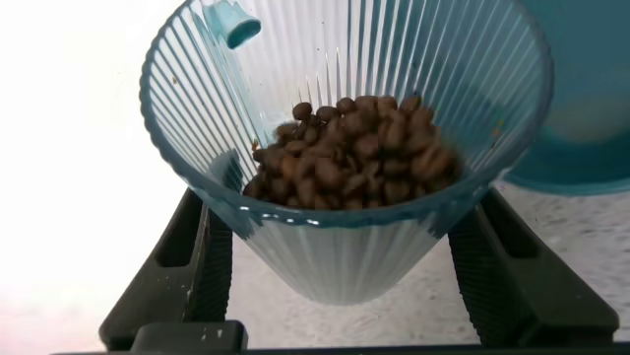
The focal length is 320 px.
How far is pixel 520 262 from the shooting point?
76 mm

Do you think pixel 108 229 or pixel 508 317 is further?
pixel 108 229

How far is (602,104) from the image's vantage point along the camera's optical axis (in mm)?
192

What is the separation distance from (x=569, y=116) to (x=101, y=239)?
619 millimetres

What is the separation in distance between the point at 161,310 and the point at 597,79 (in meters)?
0.262

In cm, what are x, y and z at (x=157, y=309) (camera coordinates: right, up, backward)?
(-3.3, -2.9, -6.9)

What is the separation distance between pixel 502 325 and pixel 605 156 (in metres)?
0.163

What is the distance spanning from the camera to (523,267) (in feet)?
0.246

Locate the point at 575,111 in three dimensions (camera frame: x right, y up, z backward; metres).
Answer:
(0.170, 0.041, -0.201)

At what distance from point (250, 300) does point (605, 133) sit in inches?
18.08

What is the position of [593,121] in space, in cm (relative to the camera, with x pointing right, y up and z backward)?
(17.5, 3.4, -19.4)

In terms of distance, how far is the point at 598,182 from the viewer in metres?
0.155

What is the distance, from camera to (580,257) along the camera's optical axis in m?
0.204

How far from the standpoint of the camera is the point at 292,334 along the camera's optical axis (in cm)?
41.0

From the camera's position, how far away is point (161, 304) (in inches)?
2.74

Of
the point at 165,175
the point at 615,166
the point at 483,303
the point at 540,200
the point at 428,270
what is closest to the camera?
the point at 483,303

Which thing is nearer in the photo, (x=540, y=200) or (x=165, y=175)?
(x=540, y=200)

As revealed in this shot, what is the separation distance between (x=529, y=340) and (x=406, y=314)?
247mm

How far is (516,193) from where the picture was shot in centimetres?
23.3

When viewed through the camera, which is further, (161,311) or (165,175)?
(165,175)

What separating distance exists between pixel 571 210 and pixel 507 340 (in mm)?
185

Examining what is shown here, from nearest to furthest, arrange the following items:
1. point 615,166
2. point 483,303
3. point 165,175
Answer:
1. point 483,303
2. point 615,166
3. point 165,175

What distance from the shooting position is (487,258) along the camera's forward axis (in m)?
0.084
